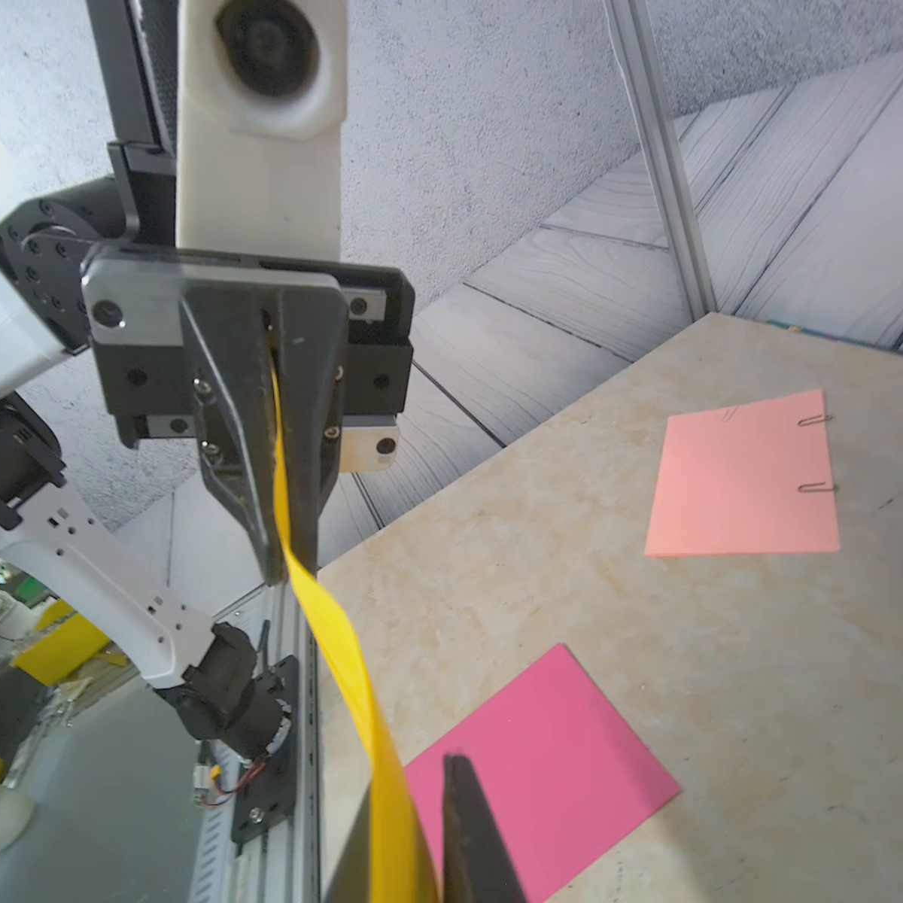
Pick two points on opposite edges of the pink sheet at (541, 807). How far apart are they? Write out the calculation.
Physical size ≈ 13.7 cm
Edges: (468, 717), (588, 865)
Size in the image = √((588 − 468)² + (865 − 717)²) = 191 px
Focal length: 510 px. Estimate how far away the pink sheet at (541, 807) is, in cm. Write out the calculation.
Depth = focal length × physical size / size in the image = 510 × 13.7 / 191 = 36.6 cm
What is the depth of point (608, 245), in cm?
69.6
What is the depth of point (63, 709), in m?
0.862
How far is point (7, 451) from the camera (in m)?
0.370
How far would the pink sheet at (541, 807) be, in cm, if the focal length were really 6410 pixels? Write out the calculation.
Depth = focal length × physical size / size in the image = 6410 × 13.7 / 191 = 459.8 cm
